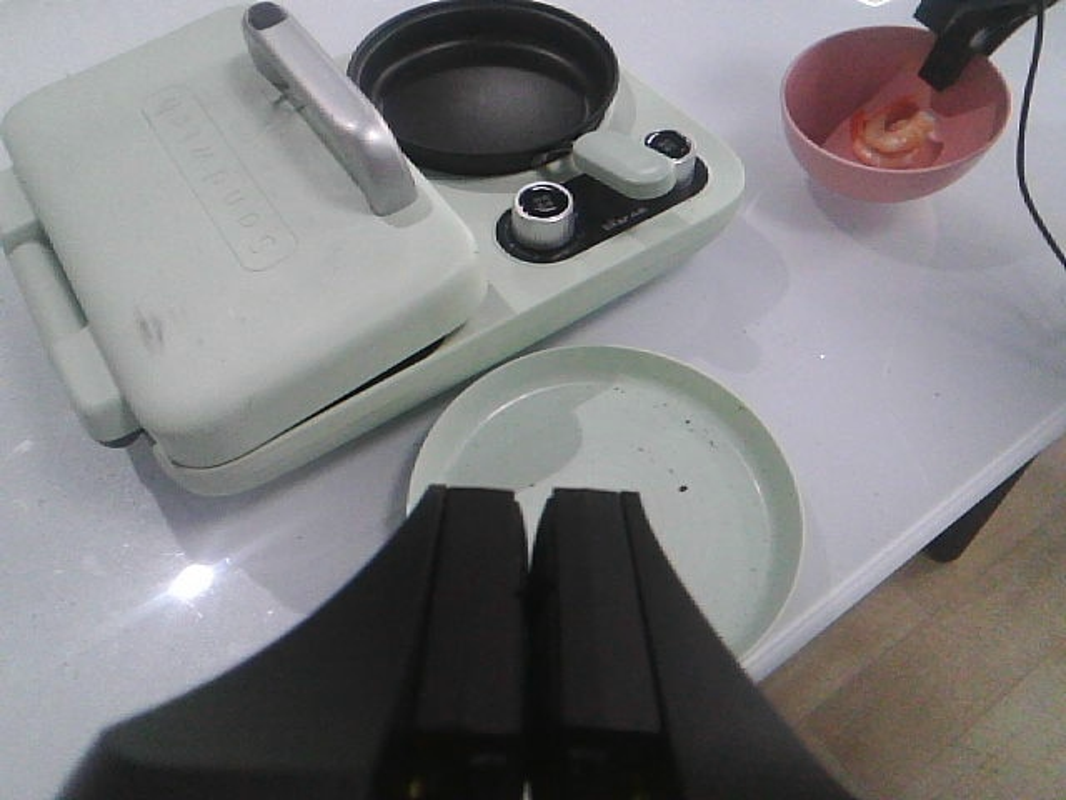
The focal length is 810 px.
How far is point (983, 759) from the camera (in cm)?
105.7
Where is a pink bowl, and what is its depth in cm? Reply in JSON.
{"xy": [850, 67], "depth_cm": 53.3}
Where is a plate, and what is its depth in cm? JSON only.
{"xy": [578, 417], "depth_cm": 43.2}
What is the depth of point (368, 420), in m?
0.389
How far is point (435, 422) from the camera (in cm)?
43.4
